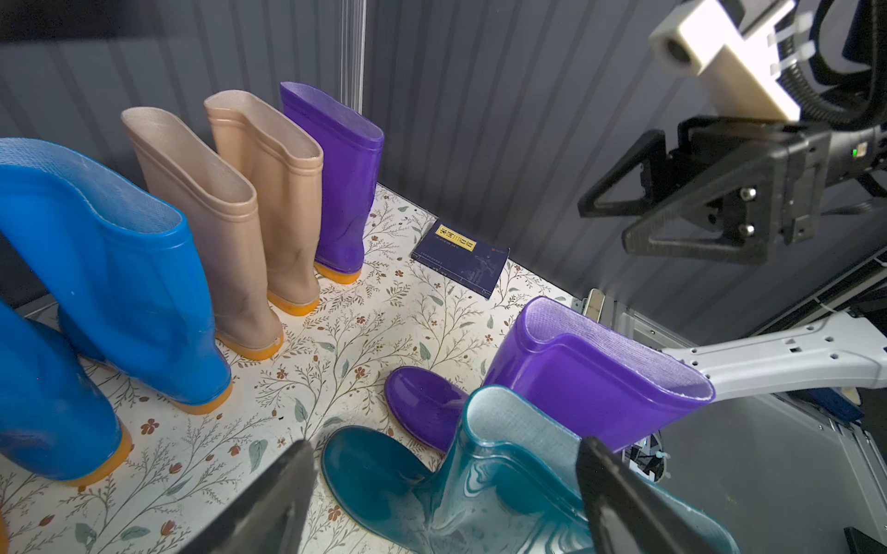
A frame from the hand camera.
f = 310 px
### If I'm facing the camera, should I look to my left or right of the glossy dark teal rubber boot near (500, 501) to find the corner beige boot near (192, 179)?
right

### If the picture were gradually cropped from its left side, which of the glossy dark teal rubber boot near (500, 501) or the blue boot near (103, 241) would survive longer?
the glossy dark teal rubber boot

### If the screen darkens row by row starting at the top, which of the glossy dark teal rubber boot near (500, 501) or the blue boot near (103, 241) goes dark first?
the blue boot

